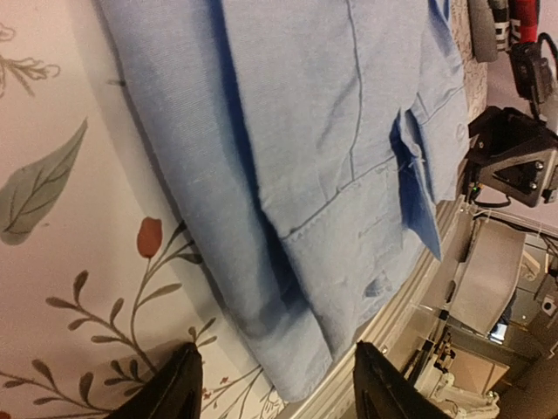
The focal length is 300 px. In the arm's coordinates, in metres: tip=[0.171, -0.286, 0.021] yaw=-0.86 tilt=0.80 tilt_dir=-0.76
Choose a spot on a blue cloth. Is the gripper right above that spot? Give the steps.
Blue cloth: pixel (305, 122)
Going straight down, the gripper lands at: (254, 339)
Offset right in the image ~ 0.017 m
Offset up in the image ~ 0.075 m
Image right, in the arm's axes = (cos(yaw), sin(yaw)) = (cos(-0.86), sin(-0.86)) = (0.652, -0.758)
Image up, in the arm's axes = (-sin(yaw), cos(yaw)) = (0.758, 0.652)
Move = offset right * image right + offset up * image up = 0.017 * (0.652, -0.758) + 0.075 * (0.758, 0.652) = (0.068, 0.036) m
New position = tip + move = (0.171, -0.286) + (0.068, 0.036) = (0.239, -0.250) m
Length of the move = sqrt(0.068**2 + 0.036**2) = 0.077 m
Lined up (within 0.02 m)? 0.077 >= 0.02, so no
